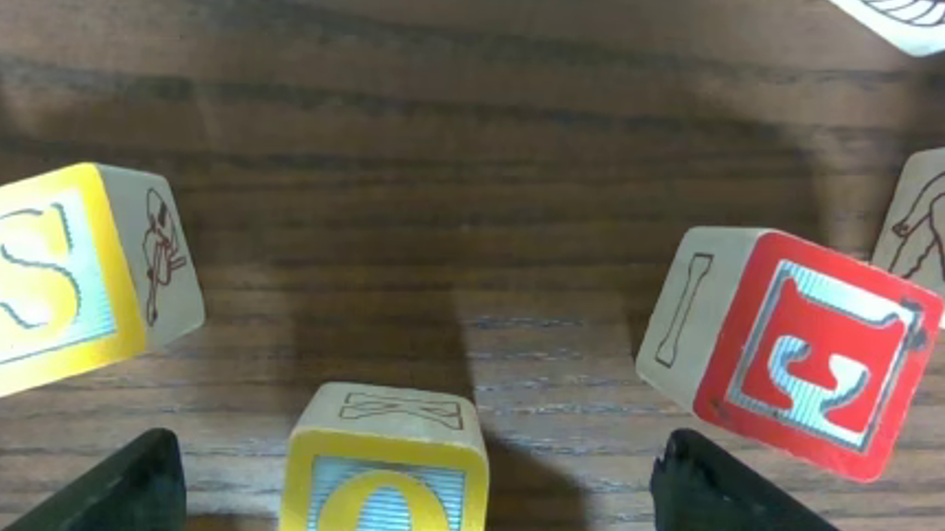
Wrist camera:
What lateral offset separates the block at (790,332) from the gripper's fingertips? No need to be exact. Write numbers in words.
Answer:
six centimetres to the right
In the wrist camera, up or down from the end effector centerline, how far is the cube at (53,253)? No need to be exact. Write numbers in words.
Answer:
two centimetres up
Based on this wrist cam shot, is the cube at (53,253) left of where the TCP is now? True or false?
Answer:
true
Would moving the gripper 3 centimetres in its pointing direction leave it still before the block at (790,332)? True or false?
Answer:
false
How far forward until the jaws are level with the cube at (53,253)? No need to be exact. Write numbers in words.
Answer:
two centimetres
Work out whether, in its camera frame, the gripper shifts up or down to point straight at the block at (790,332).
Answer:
up
